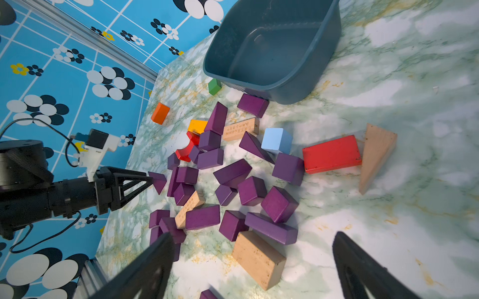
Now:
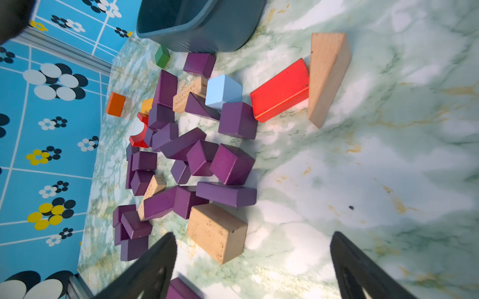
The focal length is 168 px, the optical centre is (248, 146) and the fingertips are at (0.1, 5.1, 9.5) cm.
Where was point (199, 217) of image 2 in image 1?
[246, 243]
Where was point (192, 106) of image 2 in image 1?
[247, 144]
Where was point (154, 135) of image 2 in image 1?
[201, 155]
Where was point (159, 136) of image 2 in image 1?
[206, 157]
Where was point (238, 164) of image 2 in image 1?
[288, 208]
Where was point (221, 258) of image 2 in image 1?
[265, 284]
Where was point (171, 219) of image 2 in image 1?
[207, 234]
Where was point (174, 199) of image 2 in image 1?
[220, 220]
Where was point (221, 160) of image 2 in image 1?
[273, 200]
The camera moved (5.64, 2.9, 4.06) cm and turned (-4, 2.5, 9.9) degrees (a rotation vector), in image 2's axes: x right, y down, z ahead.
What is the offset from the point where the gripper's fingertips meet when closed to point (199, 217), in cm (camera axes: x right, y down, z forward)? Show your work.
Match in image 1: (246, 243)
Lens distortion: small
With the camera's turn undone = (246, 243) rotated by (4, -2.5, -9.9) degrees = (254, 228)
Shift in x = 254 - 199 = 55 px
Pixels from centre = 254 - 248 = 6 px
Depth = (focal length × move right - pixels from centre × move ahead) / shift = (168 × 5.64 - 6 × 4.06) / 55 = (947.52 - 24.36) / 55 = 923.16 / 55 = 16.8 cm
Right of the camera ≈ -5.0 cm
Down from the camera ≈ 6.7 cm
From the fingertips = (right, down, depth) - fingertips = (-5.0, 6.7, 16.8) - (0.1, 5.1, 9.5) = (-5.1, 1.6, 7.3) cm
Would closing now pinch that exact spot? no
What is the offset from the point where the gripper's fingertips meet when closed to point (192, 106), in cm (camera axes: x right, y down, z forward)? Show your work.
Match in image 1: (247, 144)
Lens distortion: small
With the camera's turn undone = (247, 144) rotated by (4, -2.5, -9.9) degrees = (238, 133)
Shift in x = 238 - 192 = 46 px
Pixels from centre = 238 - 248 = -10 px
Depth = (focal length × move right - pixels from centre × move ahead) / shift = (168 × 5.64 - (-10) × 4.06) / 46 = (947.52 - (-40.6)) / 46 = 988.12 / 46 = 21.5 cm
Right of the camera ≈ -7.3 cm
Down from the camera ≈ -4.8 cm
From the fingertips = (right, down, depth) - fingertips = (-7.3, -4.8, 21.5) - (0.1, 5.1, 9.5) = (-7.4, -9.9, 12.0) cm
Would closing now pinch that exact spot? no
